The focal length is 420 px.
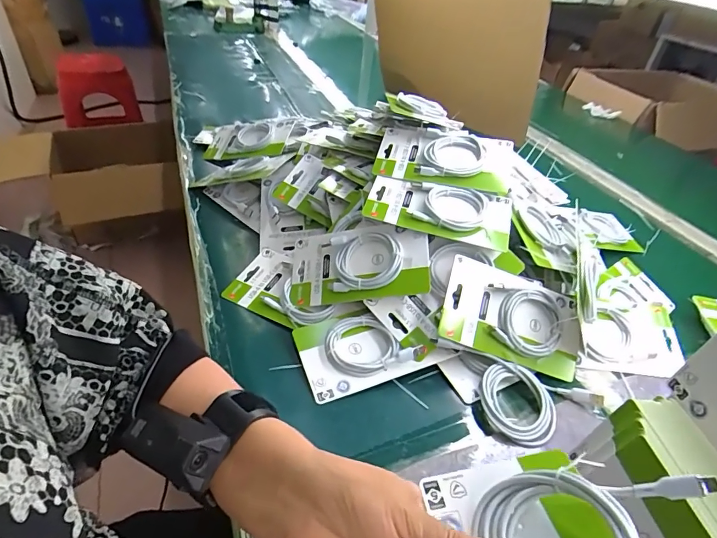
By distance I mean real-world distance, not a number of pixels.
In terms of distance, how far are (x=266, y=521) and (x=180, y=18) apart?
2.405 metres

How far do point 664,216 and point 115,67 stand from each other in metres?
2.371

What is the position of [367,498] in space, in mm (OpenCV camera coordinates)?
(5, 128, 235)

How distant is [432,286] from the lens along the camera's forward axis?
50.3cm

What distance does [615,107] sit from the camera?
136.2 cm

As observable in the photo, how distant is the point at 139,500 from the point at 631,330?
2.129 feet

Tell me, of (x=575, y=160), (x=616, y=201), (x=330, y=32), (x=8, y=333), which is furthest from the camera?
(x=330, y=32)

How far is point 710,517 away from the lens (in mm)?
286

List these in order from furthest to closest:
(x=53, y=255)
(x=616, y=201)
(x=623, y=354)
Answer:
(x=616, y=201), (x=623, y=354), (x=53, y=255)

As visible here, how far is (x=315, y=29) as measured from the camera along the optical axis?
2.423 meters

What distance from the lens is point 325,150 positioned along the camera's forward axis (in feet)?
2.275

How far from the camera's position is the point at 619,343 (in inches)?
20.98

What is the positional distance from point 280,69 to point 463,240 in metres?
1.105

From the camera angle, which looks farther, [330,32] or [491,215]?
[330,32]

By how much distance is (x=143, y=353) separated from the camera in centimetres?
32.0

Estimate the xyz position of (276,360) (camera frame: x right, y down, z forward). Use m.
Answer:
(-0.093, 0.104, 0.478)

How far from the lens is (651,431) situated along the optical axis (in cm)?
34.2

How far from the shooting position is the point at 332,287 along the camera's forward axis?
52.0 centimetres

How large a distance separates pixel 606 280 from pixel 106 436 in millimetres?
619

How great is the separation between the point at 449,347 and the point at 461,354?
2.3 centimetres

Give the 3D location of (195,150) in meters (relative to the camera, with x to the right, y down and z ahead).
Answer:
(-0.341, -0.248, 0.882)

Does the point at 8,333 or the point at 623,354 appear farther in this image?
the point at 623,354

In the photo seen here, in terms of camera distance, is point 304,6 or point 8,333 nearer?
point 8,333
